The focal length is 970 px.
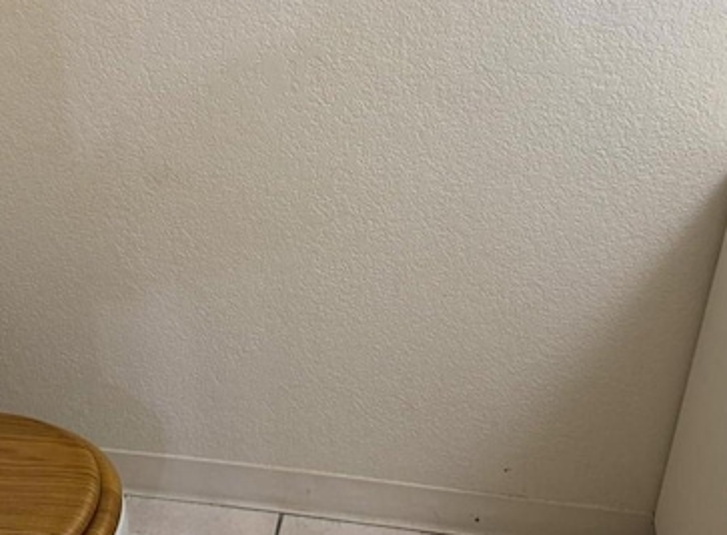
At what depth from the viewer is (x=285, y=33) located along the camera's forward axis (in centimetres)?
131

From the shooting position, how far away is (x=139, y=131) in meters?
1.41

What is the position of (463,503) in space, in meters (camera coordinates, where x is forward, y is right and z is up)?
(1.74, 0.17, -0.41)

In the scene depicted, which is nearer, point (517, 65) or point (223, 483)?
point (517, 65)

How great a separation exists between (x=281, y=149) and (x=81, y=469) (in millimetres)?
521

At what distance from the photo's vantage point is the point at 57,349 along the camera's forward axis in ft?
5.41

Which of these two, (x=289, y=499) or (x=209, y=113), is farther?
(x=289, y=499)

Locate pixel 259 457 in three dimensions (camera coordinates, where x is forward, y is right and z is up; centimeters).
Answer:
(174, -19, -34)

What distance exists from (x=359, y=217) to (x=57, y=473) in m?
0.55

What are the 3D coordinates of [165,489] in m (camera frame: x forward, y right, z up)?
(1.81, -0.37, -0.41)

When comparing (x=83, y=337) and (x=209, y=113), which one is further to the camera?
(x=83, y=337)

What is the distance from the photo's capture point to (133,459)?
1.78 metres

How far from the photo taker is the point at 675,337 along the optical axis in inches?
59.6

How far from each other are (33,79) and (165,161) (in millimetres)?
224

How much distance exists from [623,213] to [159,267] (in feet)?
2.36

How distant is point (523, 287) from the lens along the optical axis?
1.50m

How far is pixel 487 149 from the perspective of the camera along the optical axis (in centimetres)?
138

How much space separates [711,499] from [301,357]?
2.14 ft

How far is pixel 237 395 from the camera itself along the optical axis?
1663mm

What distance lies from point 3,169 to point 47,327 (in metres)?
0.30

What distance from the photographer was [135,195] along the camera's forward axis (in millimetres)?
1470
